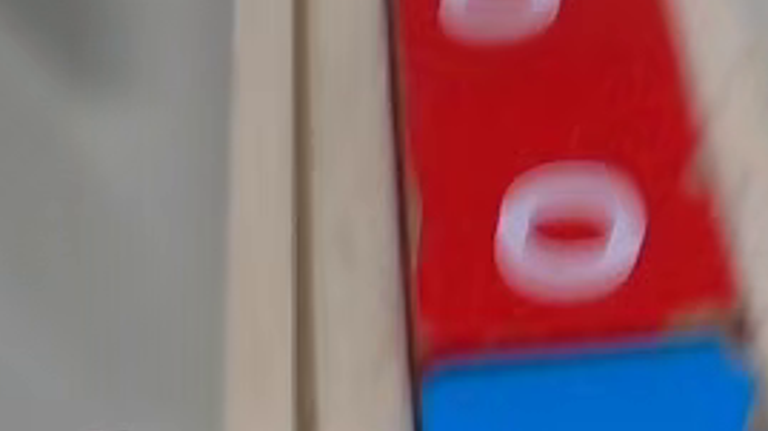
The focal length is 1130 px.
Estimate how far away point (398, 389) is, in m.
0.11
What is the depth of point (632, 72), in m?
0.12
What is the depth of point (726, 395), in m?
0.10
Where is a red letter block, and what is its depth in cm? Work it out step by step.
Position in the image: (566, 226)
Endpoints: (403, 151), (686, 114)
Size in pixels = √((686 - 403)² + (151 - 114)²) = 285 px
True size ≈ 3.0 cm
Distance from the camera = focal length · true size / size in pixels = 1130 · 3.0 / 285 = 11.9 cm
